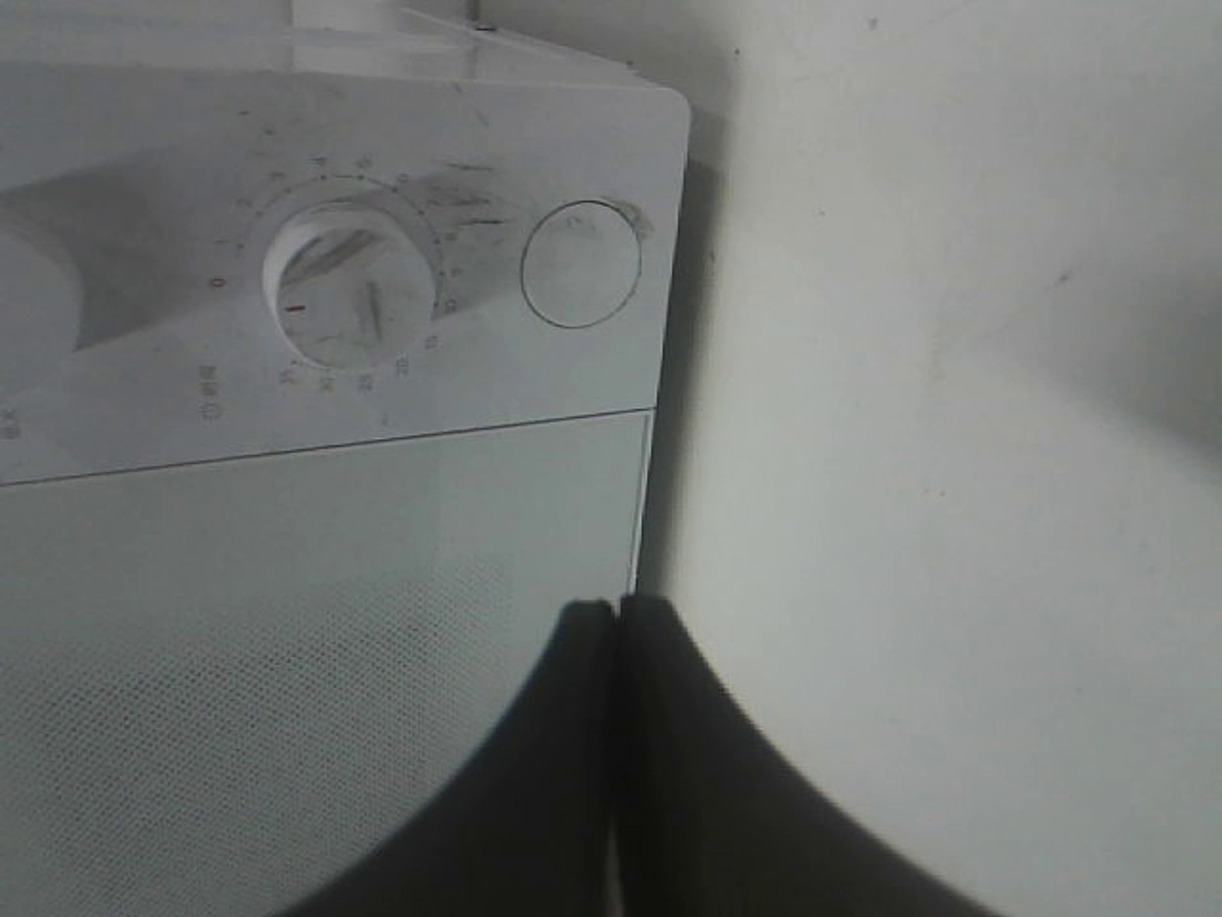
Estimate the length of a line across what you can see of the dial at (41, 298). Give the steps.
True size ≈ 3.0 cm
Endpoints: (41, 232), (41, 379)
Size in pixels = 379 − 232 = 147 px
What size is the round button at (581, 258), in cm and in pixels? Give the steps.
True size ≈ 3.4 cm
Endpoints: (581, 203), (581, 327)
Size in pixels = 327 − 203 = 124 px
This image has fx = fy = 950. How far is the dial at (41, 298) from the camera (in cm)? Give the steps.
Distance = focal length × true size / size in pixels = 950 × 3.0 / 147 = 19.4 cm
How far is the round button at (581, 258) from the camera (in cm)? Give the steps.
Distance = focal length × true size / size in pixels = 950 × 3.4 / 124 = 26.0 cm
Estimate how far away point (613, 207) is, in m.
0.257
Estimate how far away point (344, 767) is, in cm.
29.7
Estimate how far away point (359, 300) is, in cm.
22.0
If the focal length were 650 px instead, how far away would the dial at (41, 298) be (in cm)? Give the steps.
Distance = focal length × true size / size in pixels = 650 × 3.0 / 147 = 13.3 cm
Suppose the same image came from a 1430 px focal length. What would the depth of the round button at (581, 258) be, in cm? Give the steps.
Distance = focal length × true size / size in pixels = 1430 × 3.4 / 124 = 39.2 cm
